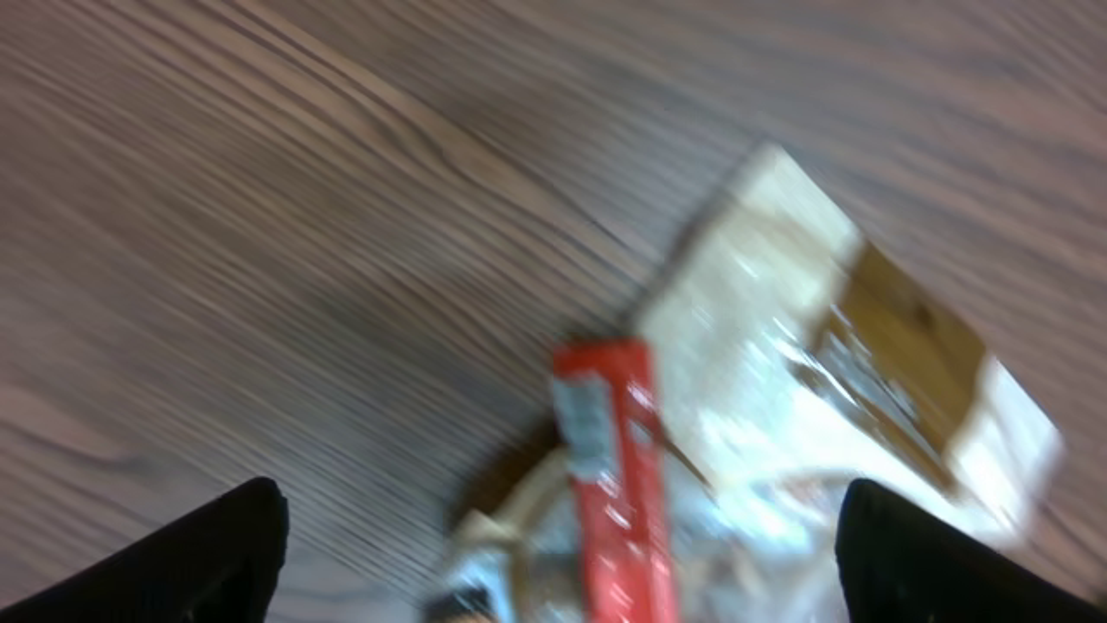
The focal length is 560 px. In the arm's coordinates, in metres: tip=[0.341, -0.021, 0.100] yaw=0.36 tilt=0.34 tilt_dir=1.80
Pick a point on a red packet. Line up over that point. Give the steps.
Red packet: pixel (606, 405)
Going straight down, the gripper lands at: (539, 371)
Error right in the picture ≈ 0.022 m
Error up in the picture ≈ -0.007 m
Picture right, in the arm's axes = (cos(yaw), sin(yaw)) = (cos(0.36), sin(0.36)) = (0.936, 0.352)
Picture up, in the arm's axes = (-sin(yaw), cos(yaw)) = (-0.352, 0.936)
Move = error right × picture right + error up × picture up = 0.022 × (0.936, 0.352) + (-0.007) × (-0.352, 0.936) = (0.023, 0.001) m
Target = tip + move = (0.341, -0.021) + (0.023, 0.001) = (0.364, -0.020) m
Distance to move = √(0.023² + 0.001²) = 0.023 m
Already lined up (within 0.02 m)? 0.023 ≥ 0.02, so no
